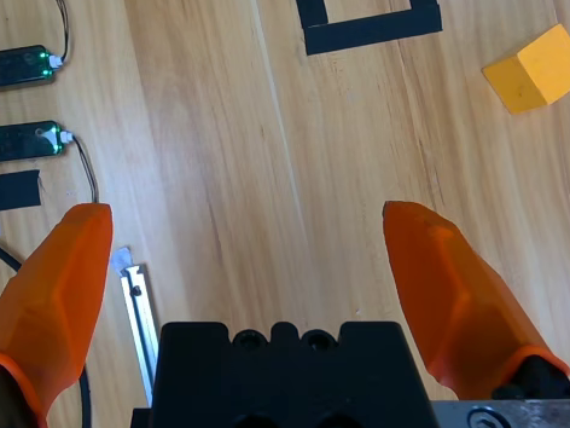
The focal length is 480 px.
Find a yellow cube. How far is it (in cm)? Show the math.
Pixel: (548, 68)
Endpoints: (524, 49), (555, 100)
Apparent size = √((555 − 524)² + (100 − 49)²) = 60 px
True size ≈ 3.9 cm
Depth = focal length × true size ÷ apparent size = 480 × 3.9 ÷ 60 = 31.2 cm
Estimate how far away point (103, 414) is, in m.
0.33
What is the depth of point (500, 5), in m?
0.35
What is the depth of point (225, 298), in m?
0.33
